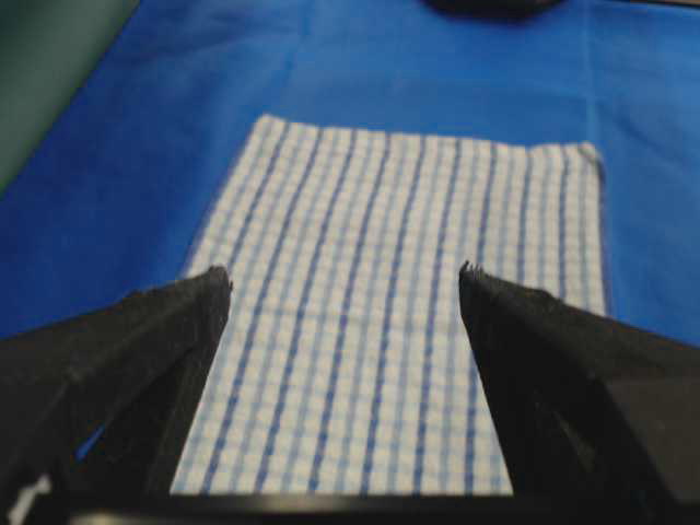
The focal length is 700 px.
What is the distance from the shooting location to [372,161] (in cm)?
51.8

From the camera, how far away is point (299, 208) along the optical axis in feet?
1.58

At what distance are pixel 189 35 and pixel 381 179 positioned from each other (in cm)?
26.5

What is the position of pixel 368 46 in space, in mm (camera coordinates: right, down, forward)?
(28, -192, 632)

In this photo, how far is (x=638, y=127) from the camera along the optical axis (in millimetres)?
548

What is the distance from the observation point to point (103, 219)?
1.553 feet

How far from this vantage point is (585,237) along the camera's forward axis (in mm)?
461

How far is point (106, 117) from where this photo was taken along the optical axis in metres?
0.56

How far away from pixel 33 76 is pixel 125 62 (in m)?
0.09

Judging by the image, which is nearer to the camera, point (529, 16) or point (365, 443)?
point (365, 443)

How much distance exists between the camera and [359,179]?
503mm

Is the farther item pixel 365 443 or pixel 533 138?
pixel 533 138

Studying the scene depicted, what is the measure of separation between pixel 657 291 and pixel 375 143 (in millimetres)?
226

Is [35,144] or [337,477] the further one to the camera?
[35,144]

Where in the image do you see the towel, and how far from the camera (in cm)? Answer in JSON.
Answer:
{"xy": [383, 328], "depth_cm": 40.9}

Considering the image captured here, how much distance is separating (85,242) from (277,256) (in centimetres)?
12.8

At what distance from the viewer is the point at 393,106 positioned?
1.861ft

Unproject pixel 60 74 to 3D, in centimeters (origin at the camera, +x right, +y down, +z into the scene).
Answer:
(-22.7, -15.0, 56.9)
